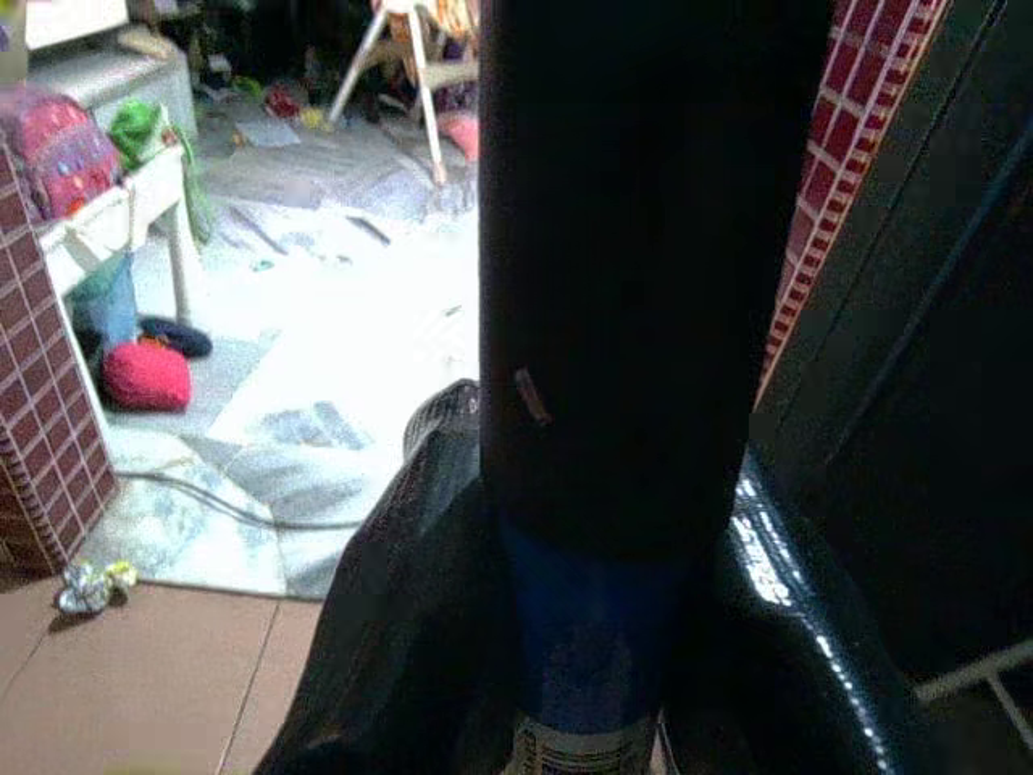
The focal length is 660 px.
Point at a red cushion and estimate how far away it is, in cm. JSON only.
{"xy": [146, 375], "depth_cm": 120.3}
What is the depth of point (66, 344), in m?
0.900
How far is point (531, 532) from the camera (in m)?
0.060
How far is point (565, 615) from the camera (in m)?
0.062
